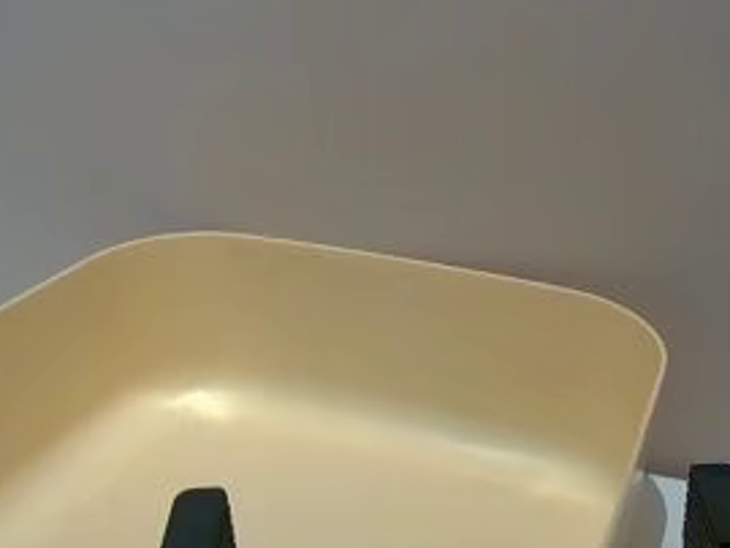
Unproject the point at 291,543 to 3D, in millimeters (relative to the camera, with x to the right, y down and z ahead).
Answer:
(-27, 102, 406)

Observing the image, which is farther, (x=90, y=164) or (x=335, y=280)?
(x=90, y=164)

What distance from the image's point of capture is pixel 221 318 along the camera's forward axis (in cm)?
48.3

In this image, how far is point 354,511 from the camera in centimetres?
42.0

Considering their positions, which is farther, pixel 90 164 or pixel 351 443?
pixel 90 164

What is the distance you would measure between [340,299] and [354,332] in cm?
1.5

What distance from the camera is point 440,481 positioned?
43.5 centimetres

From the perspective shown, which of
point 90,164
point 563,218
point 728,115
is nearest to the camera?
point 728,115

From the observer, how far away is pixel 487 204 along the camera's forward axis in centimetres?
42.8

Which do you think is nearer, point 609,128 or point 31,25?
point 609,128

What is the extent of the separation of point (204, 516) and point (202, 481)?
0.912 ft

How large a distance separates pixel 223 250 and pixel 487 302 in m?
0.119

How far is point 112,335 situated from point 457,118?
17.7 centimetres

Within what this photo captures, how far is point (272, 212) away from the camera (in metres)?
0.469

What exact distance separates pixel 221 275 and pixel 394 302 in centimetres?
8.0

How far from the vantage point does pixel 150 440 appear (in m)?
0.466

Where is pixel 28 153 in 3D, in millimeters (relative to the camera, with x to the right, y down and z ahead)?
(-154, -56, 503)

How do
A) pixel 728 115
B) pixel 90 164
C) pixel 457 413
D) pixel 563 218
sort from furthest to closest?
pixel 90 164, pixel 457 413, pixel 563 218, pixel 728 115

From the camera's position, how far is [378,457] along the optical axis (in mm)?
451

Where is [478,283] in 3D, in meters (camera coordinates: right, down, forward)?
(0.047, 0.004, 0.432)

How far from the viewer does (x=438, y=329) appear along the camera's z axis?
44.5cm

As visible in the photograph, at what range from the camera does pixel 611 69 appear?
0.384 metres

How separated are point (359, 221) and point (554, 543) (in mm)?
155
